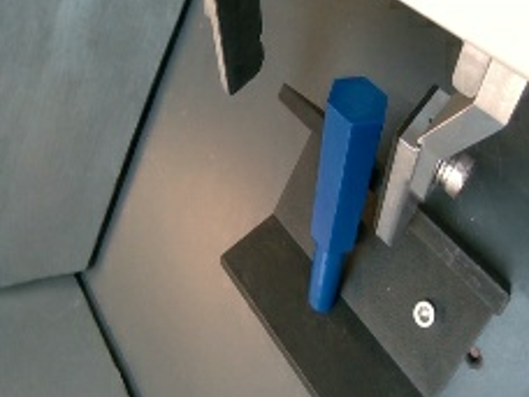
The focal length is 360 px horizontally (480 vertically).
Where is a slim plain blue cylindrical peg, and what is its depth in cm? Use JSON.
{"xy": [356, 112], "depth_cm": 12.1}
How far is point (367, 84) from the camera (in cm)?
13.0
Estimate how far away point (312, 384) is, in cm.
17.5
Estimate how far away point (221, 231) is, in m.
0.26
